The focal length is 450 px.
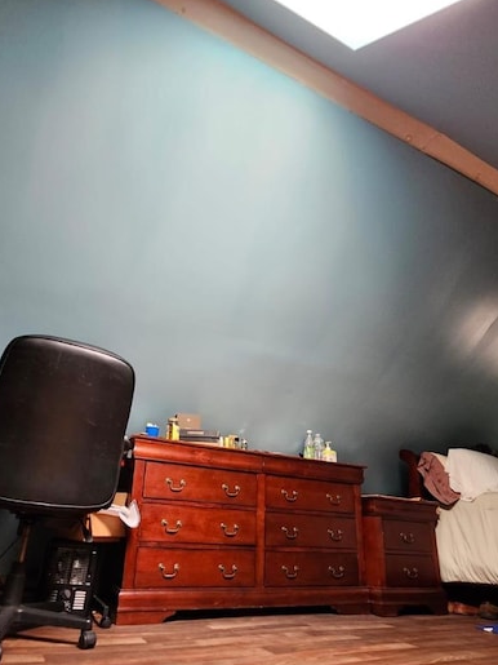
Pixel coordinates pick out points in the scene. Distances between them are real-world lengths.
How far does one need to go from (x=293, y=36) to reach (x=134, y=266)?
134 cm

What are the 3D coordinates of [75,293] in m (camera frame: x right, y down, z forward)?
(-0.97, -0.20, 2.40)

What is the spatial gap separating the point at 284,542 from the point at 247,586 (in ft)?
1.12

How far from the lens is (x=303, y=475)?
269 cm

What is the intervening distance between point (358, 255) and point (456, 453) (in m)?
1.80

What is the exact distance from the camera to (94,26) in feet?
6.58

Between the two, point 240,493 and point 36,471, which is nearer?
point 36,471

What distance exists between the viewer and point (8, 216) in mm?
2114

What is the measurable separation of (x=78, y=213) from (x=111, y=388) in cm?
112

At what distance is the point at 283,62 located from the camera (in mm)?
2421

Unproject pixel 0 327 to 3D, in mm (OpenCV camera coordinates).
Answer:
(-1338, -21, 2260)

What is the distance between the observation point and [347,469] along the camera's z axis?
2907 mm

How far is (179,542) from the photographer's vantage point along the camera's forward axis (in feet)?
6.85

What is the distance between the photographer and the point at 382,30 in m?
2.31

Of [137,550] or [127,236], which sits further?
[127,236]

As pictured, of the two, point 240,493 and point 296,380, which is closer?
point 240,493

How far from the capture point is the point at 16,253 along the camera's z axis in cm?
218

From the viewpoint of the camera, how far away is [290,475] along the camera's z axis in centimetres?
263

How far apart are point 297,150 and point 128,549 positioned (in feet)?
7.34

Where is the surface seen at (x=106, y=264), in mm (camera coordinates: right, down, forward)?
(-786, -357, 2400)

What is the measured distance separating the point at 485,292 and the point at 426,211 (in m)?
1.01

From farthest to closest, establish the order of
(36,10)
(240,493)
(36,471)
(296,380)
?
(296,380) > (240,493) > (36,10) > (36,471)

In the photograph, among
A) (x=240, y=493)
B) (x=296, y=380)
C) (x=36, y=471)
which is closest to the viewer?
(x=36, y=471)
